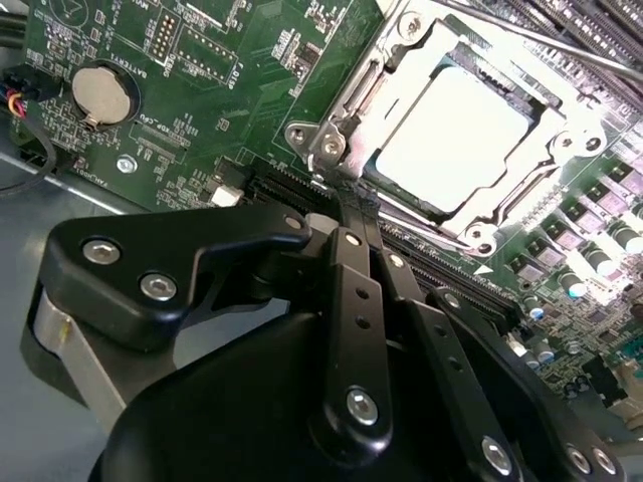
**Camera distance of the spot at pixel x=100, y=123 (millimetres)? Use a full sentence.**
Looking through the camera, the spot at pixel x=100, y=123 is about 143 mm away.

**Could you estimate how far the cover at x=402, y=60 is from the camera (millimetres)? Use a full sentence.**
By my estimate, the cover at x=402, y=60 is 127 mm from the camera.

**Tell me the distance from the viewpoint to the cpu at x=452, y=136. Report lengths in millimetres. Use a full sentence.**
The z-distance from the camera to the cpu at x=452, y=136 is 138 mm.

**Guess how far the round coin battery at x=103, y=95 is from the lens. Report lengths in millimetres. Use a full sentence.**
The distance from the camera to the round coin battery at x=103, y=95 is 138 mm.

